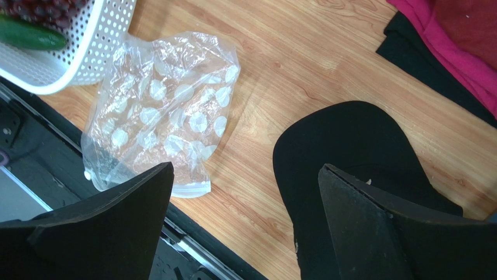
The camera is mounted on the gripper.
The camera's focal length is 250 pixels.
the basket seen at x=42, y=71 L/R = Left.
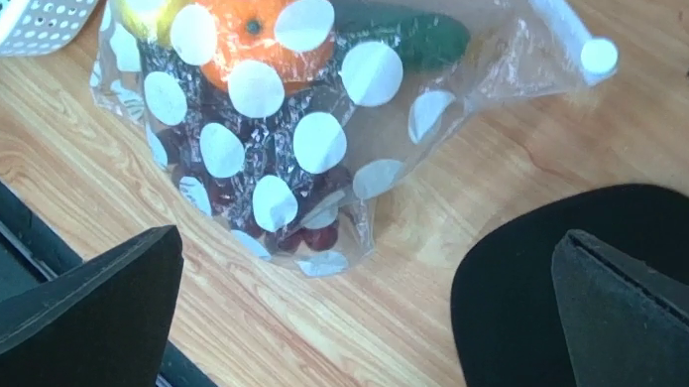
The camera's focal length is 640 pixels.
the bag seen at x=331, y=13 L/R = Left.
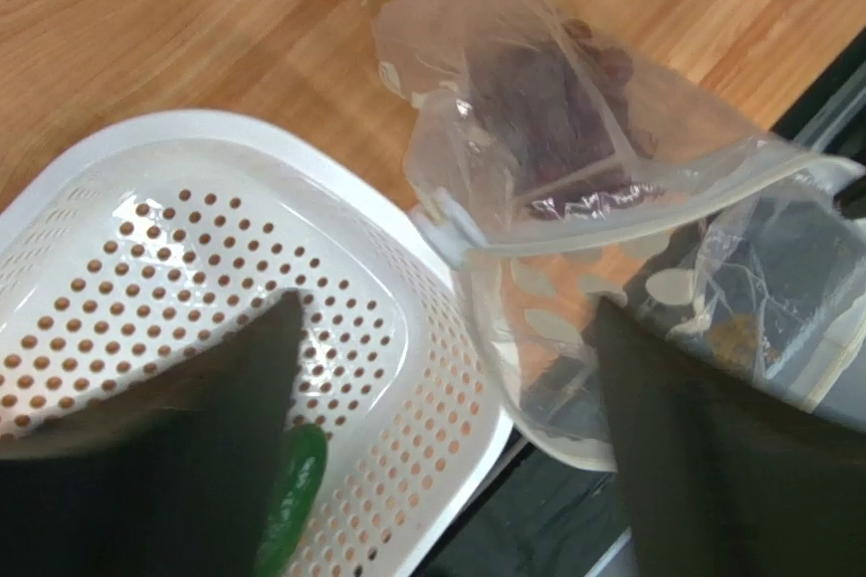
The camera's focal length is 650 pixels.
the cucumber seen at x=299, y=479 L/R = Left.
